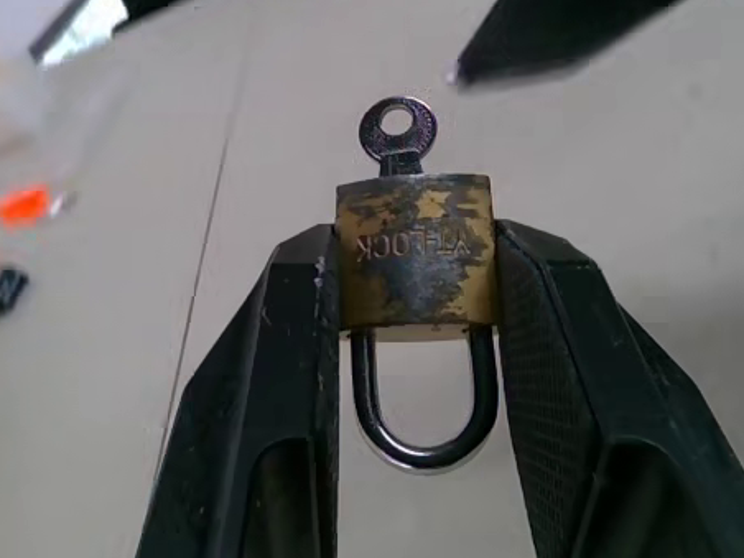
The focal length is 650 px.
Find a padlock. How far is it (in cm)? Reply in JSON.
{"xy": [415, 232], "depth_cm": 9.4}
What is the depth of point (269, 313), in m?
0.071
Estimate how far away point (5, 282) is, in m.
0.347
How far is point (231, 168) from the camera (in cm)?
36.2
